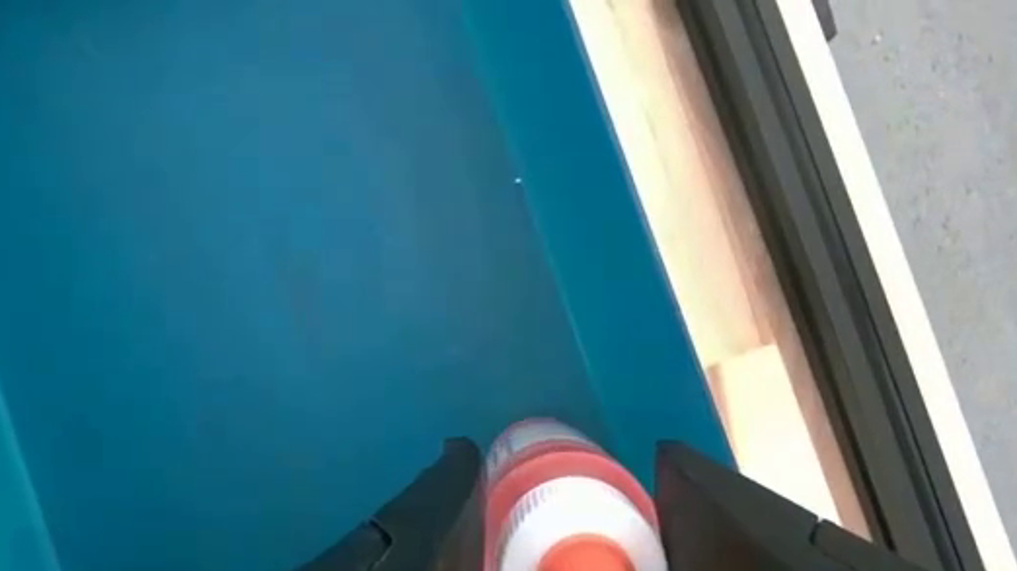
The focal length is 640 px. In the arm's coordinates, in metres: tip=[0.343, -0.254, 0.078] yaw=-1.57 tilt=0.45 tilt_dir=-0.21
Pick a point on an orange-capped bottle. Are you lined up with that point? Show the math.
Orange-capped bottle: pixel (567, 546)
Going straight down, the gripper lands at: (572, 462)
Gap right in the image ≈ -0.004 m
Gap up in the image ≈ -0.010 m
Image right, in the arm's axes = (cos(yaw), sin(yaw)) = (cos(-1.57), sin(-1.57)) = (0.001, -1.000)
Image up, in the arm's axes = (-sin(yaw), cos(yaw)) = (1.000, 0.001)
Move = gap right · image right + gap up · image up = -0.004 · (0.001, -1.000) + (-0.010) · (1.000, 0.001) = (-0.010, 0.004) m
Goal = tip + move = (0.343, -0.254) + (-0.010, 0.004) = (0.333, -0.250) m
Distance to move = √((-0.010)² + 0.004²) = 0.011 m
Lined up (within 0.02 m)? 0.011 < 0.02, so yes
